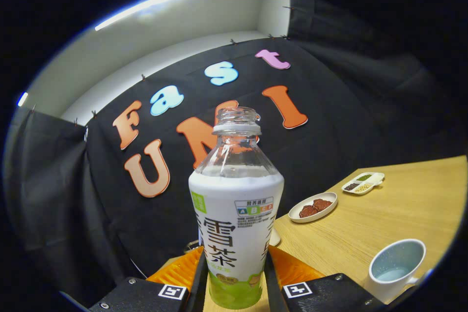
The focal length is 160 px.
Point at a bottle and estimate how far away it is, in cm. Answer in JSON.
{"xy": [236, 180], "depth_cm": 7.9}
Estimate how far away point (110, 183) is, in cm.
78.8
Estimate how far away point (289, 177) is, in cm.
74.6
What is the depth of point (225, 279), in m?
0.10
